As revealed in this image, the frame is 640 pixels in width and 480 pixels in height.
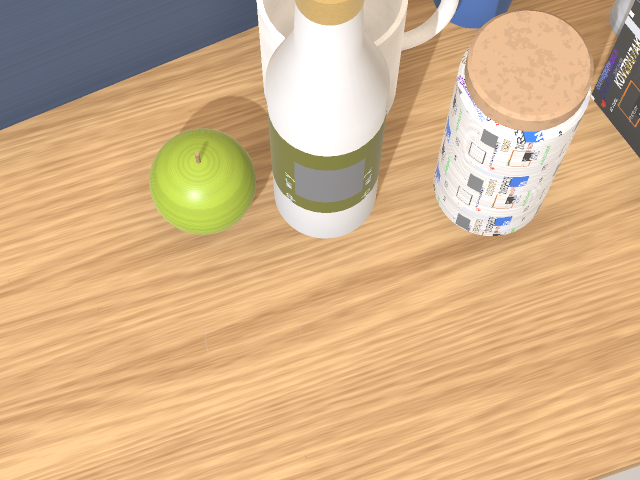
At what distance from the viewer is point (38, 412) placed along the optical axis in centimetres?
66.7

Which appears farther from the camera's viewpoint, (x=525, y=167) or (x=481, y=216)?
(x=481, y=216)

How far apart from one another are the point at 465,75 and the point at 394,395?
0.190 m

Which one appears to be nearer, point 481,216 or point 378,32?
point 481,216

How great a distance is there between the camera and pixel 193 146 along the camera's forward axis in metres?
0.663

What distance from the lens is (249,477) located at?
65.5cm

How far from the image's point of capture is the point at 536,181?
0.630 metres

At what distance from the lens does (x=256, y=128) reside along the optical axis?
0.727 meters

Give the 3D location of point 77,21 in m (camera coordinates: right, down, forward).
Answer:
(-0.132, -0.119, 0.661)

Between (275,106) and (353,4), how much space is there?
0.092 meters

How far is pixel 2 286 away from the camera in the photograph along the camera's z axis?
27.23 inches

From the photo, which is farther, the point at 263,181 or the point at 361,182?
the point at 263,181

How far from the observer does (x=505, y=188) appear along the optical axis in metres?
0.632

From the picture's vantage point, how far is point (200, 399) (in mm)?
670

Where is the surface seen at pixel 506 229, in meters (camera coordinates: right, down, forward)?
(0.106, -0.006, 0.690)

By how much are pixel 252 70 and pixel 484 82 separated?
0.694ft

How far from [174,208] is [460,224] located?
0.535ft
